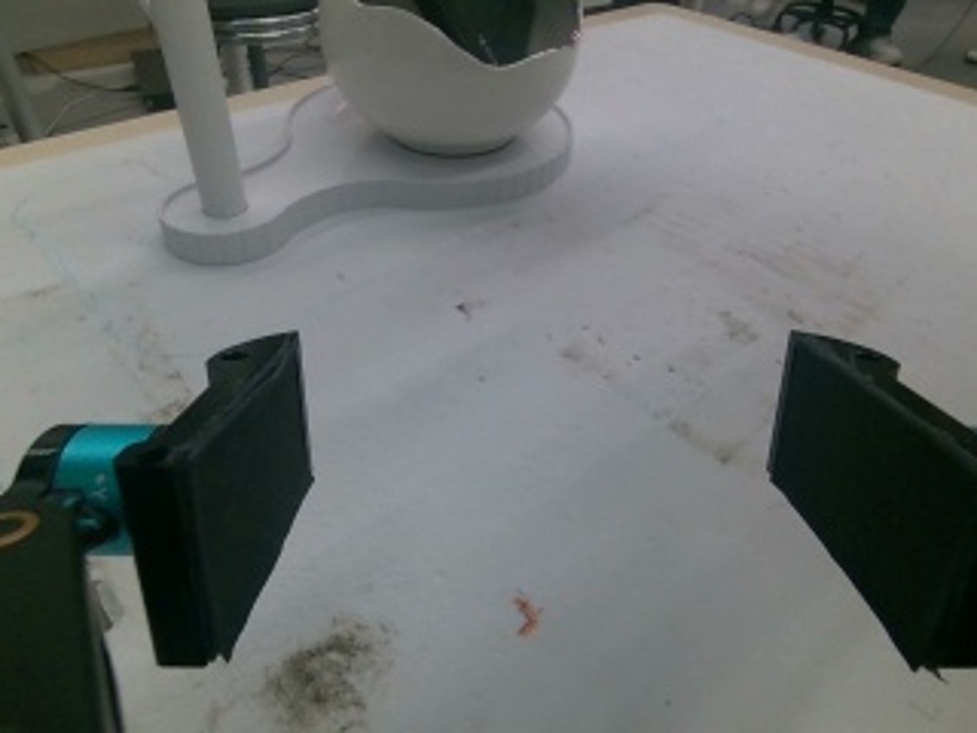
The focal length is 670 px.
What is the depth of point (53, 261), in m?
0.293
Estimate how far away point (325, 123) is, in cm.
38.9
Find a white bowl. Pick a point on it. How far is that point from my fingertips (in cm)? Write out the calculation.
Where the fingertips would meet: at (539, 410), depth ≈ 11.4 cm
White bowl: at (453, 105), depth ≈ 32.0 cm
Forward = object depth - fingertip depth = 32.0 - 11.4 = 20.6 cm
Right of the fingertips ≈ -2.4 cm
Down from the fingertips ≈ -13.4 cm
Total distance = √(forward² + right² + down²) = √(20.6² + (-2.4)² + (-13.4)²) = 24.7 cm
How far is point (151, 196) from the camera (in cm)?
34.0
